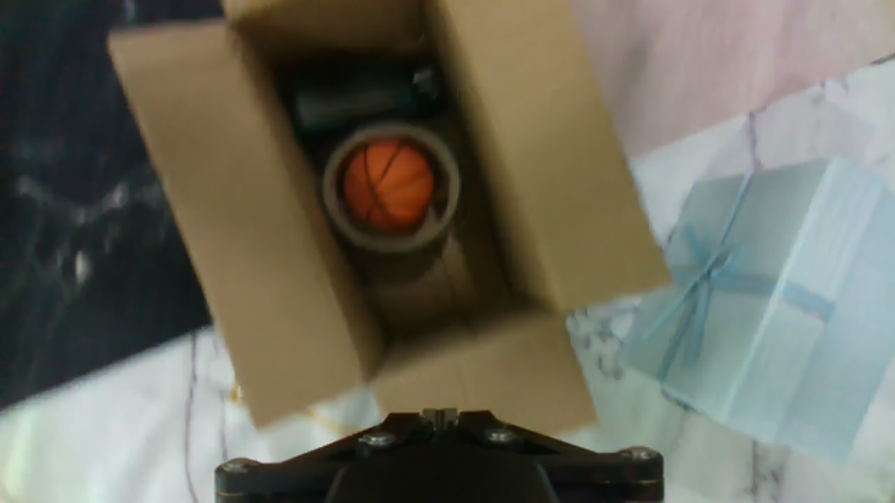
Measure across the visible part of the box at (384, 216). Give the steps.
Actual size ≈ 19.9 cm
Endpoints: (202, 283), (613, 133)
Size in the image = √((613 - 202)² + (283 - 133)²) = 438 px
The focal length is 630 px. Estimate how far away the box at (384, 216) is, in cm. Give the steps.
Depth = focal length × actual size / size in the image = 630 × 19.9 / 438 = 28.6 cm
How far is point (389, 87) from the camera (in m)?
0.402
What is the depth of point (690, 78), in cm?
45.8
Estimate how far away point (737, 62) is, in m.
0.460
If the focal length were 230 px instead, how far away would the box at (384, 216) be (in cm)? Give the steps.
Depth = focal length × actual size / size in the image = 230 × 19.9 / 438 = 10.4 cm
